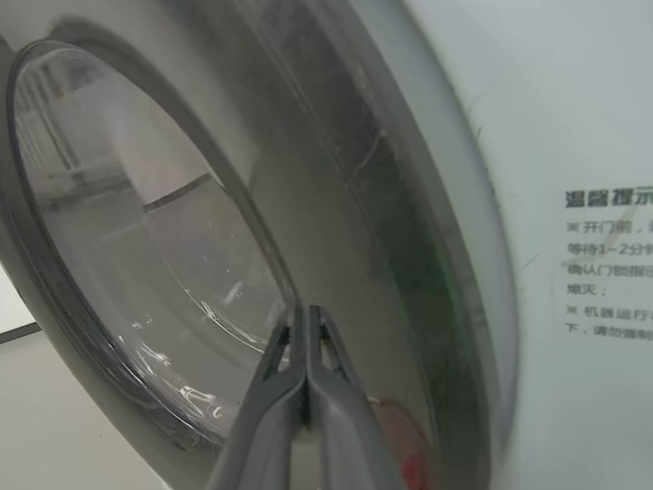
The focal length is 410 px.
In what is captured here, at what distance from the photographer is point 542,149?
0.367ft

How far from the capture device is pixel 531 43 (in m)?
0.105

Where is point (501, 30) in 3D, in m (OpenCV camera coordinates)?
(0.046, -0.056, 0.108)

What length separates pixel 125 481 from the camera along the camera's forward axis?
27.37 inches

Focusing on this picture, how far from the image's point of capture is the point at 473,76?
4.54 inches

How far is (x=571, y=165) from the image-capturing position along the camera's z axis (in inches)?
4.25

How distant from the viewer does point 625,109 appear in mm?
100

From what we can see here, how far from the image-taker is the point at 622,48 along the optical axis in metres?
0.097

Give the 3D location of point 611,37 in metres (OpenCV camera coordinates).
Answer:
(0.067, -0.049, 0.097)

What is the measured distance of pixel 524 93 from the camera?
0.363ft
